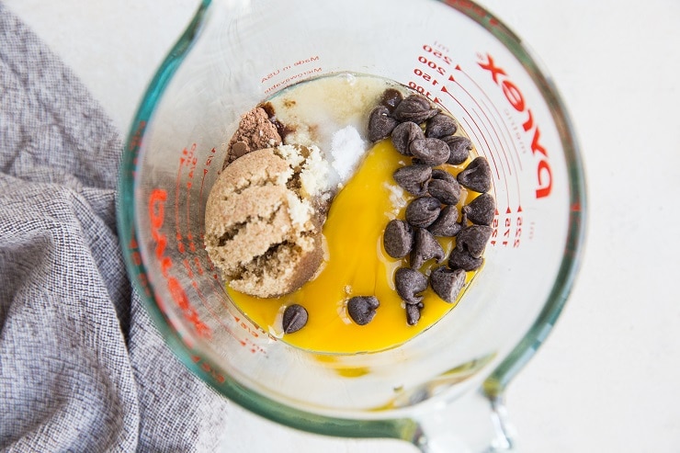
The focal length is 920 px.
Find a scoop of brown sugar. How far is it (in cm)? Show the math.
Position in the image: (262, 227)
Endpoints: (243, 155), (278, 295)
Size in pixels = √((278 − 243)² + (295 − 155)²) = 144 px
Actual size ≈ 3.3 cm
Depth = focal length × actual size / size in pixels = 920 × 3.3 / 144 = 21.1 cm
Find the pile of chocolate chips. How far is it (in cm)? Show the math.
Position in the image: (433, 198)
Endpoints: (416, 95), (446, 300)
Size in pixels = √((446 − 416)² + (300 − 95)²) = 207 px
Actual size ≈ 5.0 cm
Depth = focal length × actual size / size in pixels = 920 × 5.0 / 207 = 22.2 cm
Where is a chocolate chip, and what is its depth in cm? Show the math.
Position in the image: (414, 109)
Endpoints: (394, 110), (438, 110)
Size in pixels = 438 − 394 = 44 px
Actual size ≈ 1.1 cm
Depth = focal length × actual size / size in pixels = 920 × 1.1 / 44 = 23.0 cm
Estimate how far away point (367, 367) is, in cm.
22.3
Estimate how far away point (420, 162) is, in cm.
22.3
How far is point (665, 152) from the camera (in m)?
0.262
